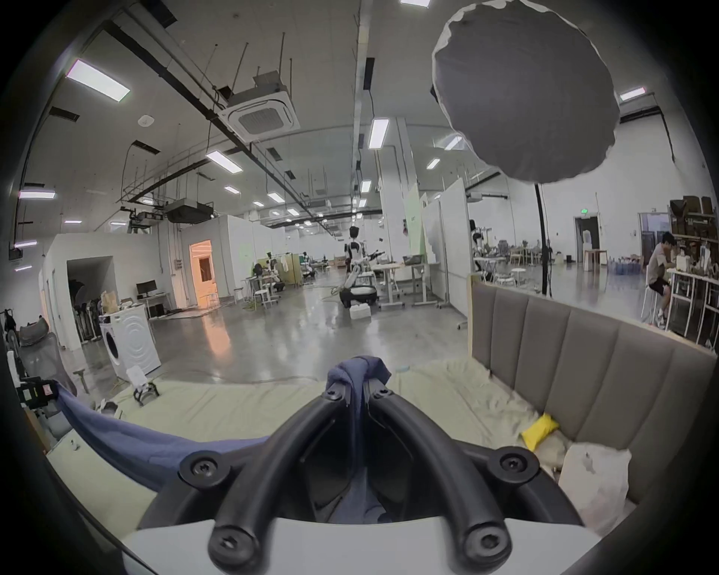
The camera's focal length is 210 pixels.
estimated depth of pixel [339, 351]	90.0 in
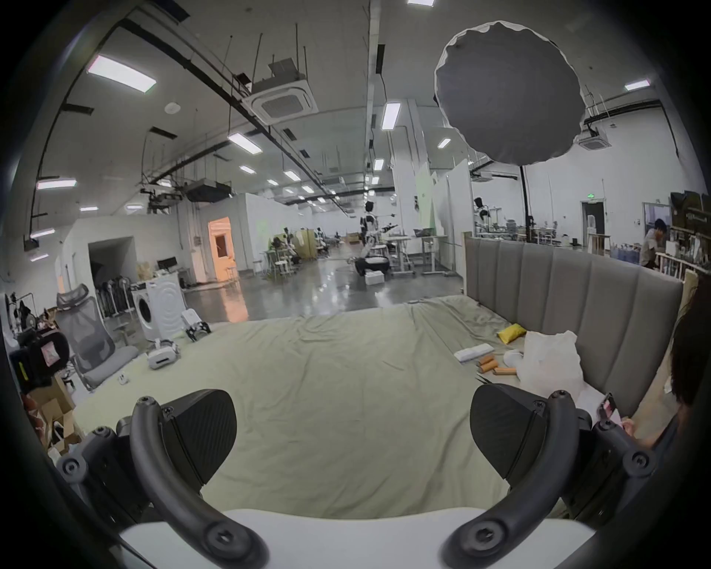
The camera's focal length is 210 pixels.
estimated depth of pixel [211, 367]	28.5 in
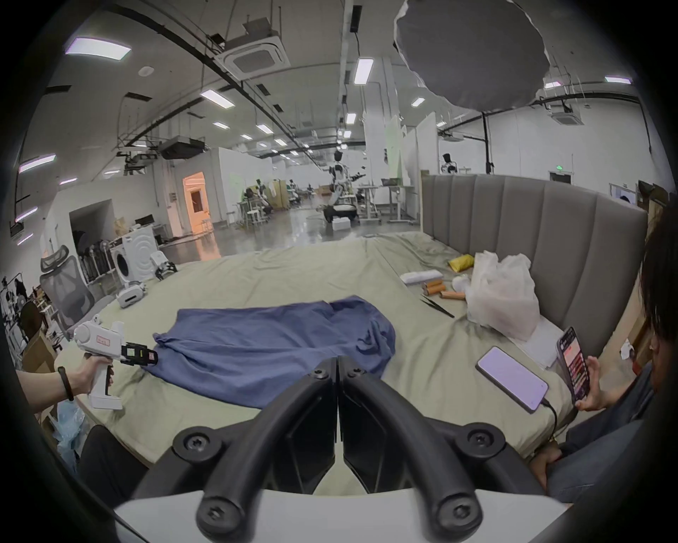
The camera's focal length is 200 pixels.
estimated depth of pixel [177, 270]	41.6 in
